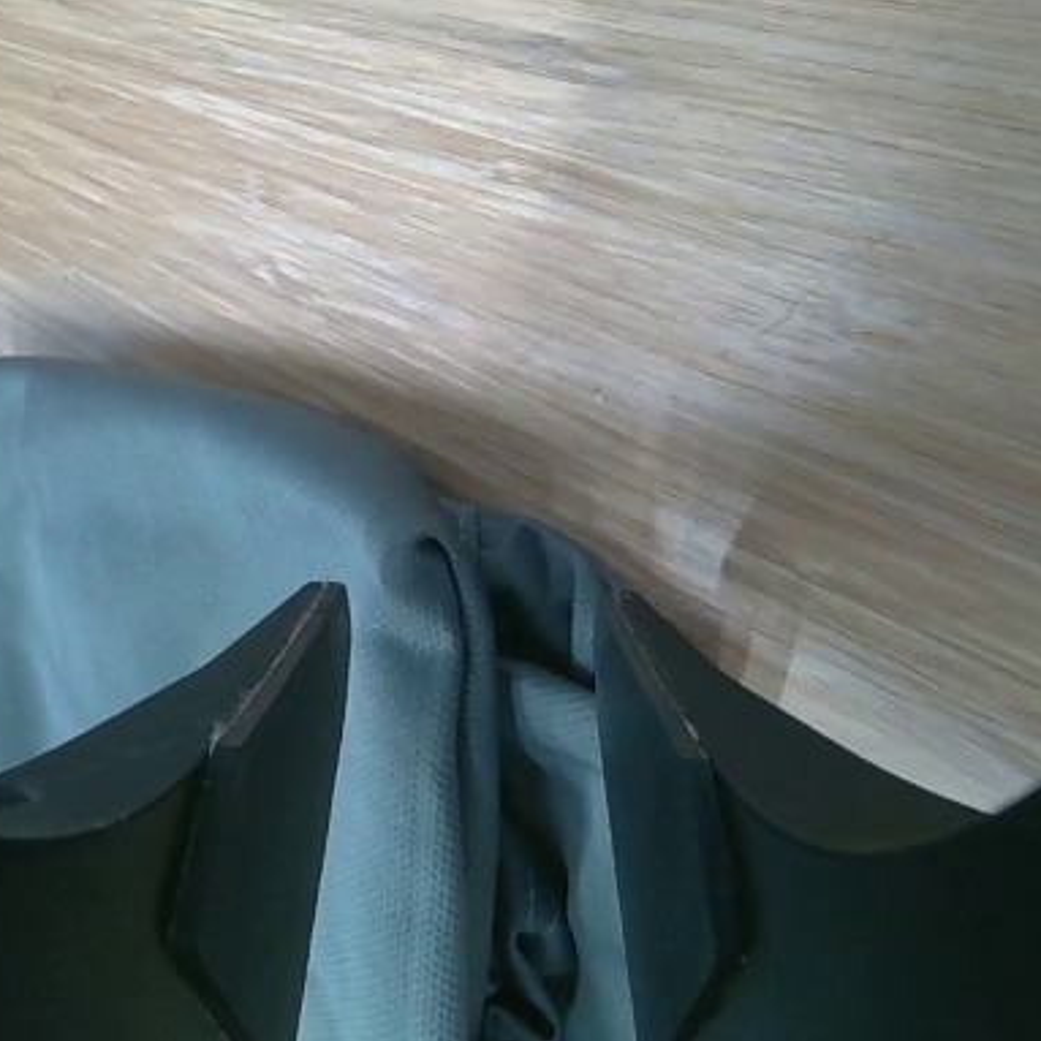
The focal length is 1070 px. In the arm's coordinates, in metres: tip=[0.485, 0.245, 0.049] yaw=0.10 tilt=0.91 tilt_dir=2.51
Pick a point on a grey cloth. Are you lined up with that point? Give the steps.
Grey cloth: pixel (104, 523)
Going straight down, the gripper lands at: (580, 553)
Gap right in the picture ≈ -0.109 m
Gap up in the picture ≈ -0.017 m, ignoring height (the point only appears above the landing spot because of the viewpoint)
Picture right, in the arm's axes = (cos(yaw), sin(yaw)) = (cos(0.10), sin(0.10)) = (0.995, 0.100)
Picture up, in the arm's axes = (-sin(yaw), cos(yaw)) = (-0.100, 0.995)
Move = gap right × picture right + gap up × picture up = -0.109 × (0.995, 0.100) + (-0.017) × (-0.100, 0.995) = (-0.107, -0.028) m
New position = tip + move = (0.485, 0.245) + (-0.107, -0.028) = (0.378, 0.217) m
Length of the move = √((-0.107)² + (-0.028)²) = 0.111 m
Lined up (within 0.02 m)? 0.111 ≥ 0.02, so no
